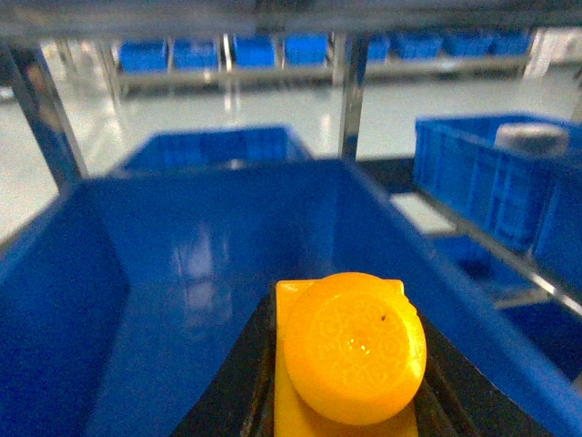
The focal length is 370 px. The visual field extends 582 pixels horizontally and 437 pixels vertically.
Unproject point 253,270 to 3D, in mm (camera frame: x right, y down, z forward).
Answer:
(-69, 66, 549)

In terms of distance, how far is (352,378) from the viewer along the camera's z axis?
0.205 feet

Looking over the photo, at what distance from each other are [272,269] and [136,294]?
19.4 cm

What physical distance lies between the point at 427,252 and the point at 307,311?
24.9 centimetres

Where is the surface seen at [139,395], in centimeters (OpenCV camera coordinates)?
(-16.9, 17.9, 38.5)

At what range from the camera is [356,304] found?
6.8 cm

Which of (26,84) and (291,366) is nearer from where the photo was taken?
(291,366)

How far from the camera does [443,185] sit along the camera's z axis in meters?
0.840

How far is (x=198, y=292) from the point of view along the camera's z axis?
51.7 centimetres

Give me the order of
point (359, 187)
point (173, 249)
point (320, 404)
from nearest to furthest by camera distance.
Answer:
point (320, 404)
point (359, 187)
point (173, 249)

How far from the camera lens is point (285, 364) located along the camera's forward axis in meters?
0.075

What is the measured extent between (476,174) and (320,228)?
1.207ft

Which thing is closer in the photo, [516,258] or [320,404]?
[320,404]

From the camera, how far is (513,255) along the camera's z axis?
25.59 inches

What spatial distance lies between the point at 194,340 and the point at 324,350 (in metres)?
0.422

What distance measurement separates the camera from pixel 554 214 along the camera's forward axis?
542 millimetres

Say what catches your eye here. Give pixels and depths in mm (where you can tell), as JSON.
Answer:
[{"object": "deep blue bin", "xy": [109, 273]}, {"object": "orange-yellow block", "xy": [352, 350], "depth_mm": 65}]

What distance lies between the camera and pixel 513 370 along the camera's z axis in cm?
20.4
